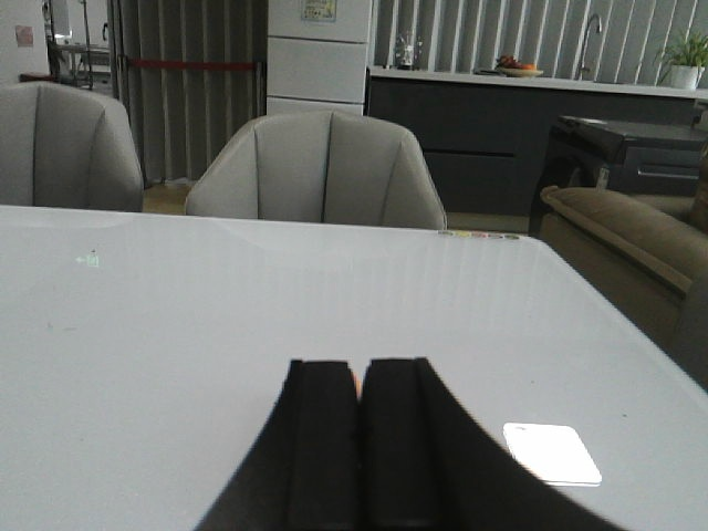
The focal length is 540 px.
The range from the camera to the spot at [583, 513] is 74 mm.
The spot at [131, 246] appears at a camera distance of 756 mm.
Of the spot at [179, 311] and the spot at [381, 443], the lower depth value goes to the spot at [381, 443].
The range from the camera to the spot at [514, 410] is 459 mm.
